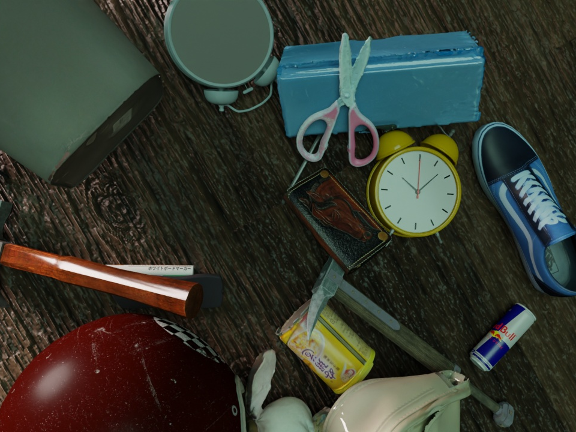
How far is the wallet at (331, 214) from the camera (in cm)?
65.0
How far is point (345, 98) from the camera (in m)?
0.60
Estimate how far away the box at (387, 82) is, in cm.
65.8
